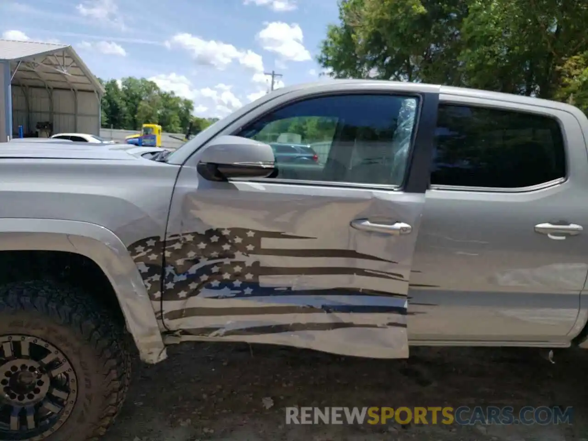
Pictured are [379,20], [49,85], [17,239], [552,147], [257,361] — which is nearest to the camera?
[17,239]

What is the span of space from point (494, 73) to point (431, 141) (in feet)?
35.7

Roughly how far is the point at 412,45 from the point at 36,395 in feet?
55.3

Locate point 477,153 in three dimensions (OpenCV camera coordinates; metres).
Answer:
(0.97, -0.35, 2.51)

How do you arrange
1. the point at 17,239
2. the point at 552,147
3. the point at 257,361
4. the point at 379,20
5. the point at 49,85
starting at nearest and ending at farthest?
the point at 17,239 < the point at 552,147 < the point at 257,361 < the point at 379,20 < the point at 49,85

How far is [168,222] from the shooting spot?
85.5 inches

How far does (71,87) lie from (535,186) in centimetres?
3811

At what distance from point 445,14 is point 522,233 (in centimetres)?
1611

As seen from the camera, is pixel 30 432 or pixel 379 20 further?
pixel 379 20

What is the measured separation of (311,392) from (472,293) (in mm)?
1299

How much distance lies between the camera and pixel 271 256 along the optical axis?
224 centimetres

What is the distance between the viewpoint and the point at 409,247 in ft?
7.46

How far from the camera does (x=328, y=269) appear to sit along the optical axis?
2279mm

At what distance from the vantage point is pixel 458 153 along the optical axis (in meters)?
2.49

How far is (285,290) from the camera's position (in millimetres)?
2291

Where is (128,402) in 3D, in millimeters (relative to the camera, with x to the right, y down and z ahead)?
(-1012, 1117, 2912)

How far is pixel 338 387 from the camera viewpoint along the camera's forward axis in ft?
10.5

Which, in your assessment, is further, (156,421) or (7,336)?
(156,421)

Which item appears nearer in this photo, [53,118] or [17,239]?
[17,239]

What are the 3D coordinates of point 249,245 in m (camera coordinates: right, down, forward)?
(-0.21, 0.12, 2.23)

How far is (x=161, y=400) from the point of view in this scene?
296 cm

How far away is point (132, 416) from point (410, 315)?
1.71 metres

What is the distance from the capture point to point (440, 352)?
3779 mm
